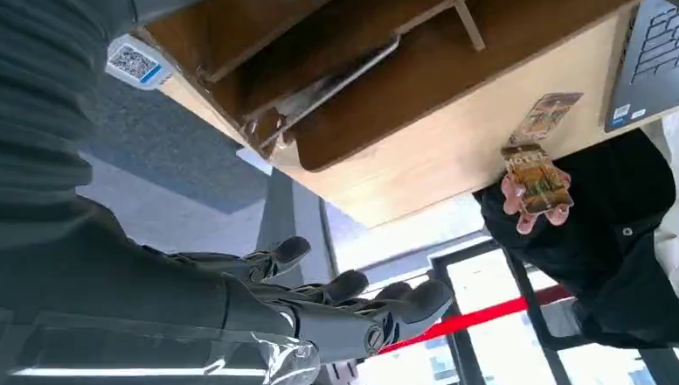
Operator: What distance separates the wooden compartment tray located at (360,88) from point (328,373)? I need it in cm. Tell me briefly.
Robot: It comes to 110.2 centimeters.
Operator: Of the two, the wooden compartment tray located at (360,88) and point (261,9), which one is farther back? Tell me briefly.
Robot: The wooden compartment tray located at (360,88), by depth.
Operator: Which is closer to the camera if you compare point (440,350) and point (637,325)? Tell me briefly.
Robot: Point (637,325) is in front.
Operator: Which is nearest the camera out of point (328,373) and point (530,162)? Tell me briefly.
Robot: Point (530,162), I think.
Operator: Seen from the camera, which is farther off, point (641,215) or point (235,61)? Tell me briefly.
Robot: Farther: point (641,215)
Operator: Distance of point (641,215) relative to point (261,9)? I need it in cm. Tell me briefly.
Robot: Somewhere around 75.3 centimeters.
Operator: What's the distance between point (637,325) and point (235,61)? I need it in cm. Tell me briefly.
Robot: Straight line: 85.1 centimeters.
